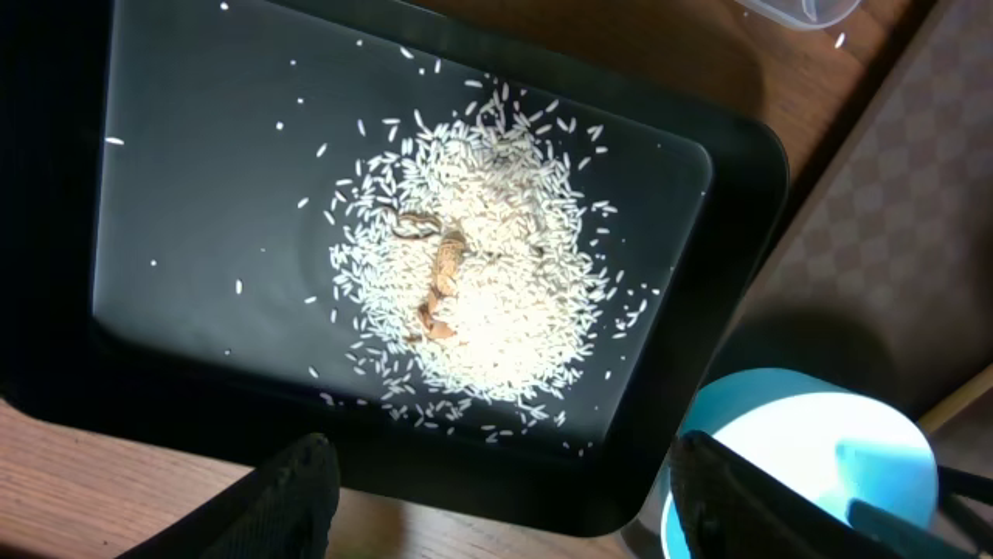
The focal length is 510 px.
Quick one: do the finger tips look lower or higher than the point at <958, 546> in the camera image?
The finger tips are higher in the camera image.
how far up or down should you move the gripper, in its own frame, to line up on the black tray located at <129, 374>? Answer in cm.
You'd move 6.7 cm down.
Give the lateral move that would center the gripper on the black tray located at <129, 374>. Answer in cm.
Best guess: 16.9 cm to the left.
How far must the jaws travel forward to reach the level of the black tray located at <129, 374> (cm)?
Around 11.5 cm forward.
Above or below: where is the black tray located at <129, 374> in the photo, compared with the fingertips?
In the photo, the black tray located at <129, 374> is above the fingertips.
